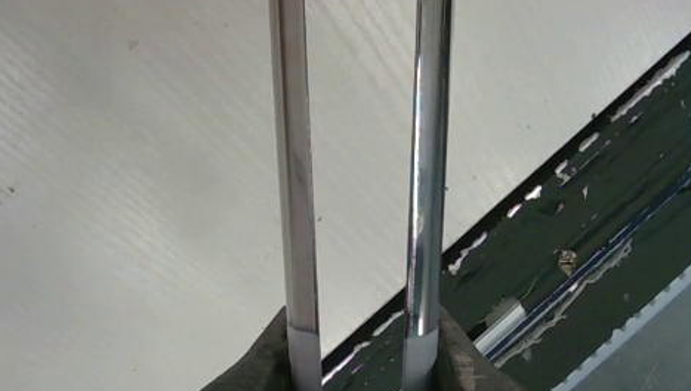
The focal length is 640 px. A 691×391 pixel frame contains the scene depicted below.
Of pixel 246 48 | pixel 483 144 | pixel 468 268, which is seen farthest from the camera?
pixel 468 268

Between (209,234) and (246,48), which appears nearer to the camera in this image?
(246,48)

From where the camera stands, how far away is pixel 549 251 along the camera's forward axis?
1.004ft

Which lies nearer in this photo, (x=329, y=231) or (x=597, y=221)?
(x=329, y=231)

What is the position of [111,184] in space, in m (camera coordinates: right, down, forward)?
(-0.082, -0.004, 0.228)

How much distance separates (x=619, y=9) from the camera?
269mm

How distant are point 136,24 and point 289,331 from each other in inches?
5.26

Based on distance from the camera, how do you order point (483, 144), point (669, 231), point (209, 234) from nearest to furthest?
1. point (209, 234)
2. point (483, 144)
3. point (669, 231)

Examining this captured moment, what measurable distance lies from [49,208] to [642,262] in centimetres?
28.1

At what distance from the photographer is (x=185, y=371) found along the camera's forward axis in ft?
0.877

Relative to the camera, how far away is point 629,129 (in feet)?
0.964

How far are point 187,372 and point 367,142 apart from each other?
0.122 meters

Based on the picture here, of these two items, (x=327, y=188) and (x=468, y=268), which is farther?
(x=468, y=268)

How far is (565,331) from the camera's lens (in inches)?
12.94

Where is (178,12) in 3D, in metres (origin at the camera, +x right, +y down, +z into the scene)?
(-0.054, -0.059, 0.214)

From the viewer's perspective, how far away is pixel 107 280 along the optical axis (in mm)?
241

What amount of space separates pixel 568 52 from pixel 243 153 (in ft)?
0.466

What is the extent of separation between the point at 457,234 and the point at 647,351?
0.164m

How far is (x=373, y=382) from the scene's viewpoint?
30.2cm

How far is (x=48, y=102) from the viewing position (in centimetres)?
21.2

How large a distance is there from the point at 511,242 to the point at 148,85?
17.3 centimetres

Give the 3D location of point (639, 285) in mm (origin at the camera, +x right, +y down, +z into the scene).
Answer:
(158, 48, 334)

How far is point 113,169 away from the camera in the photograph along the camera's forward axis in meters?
0.226
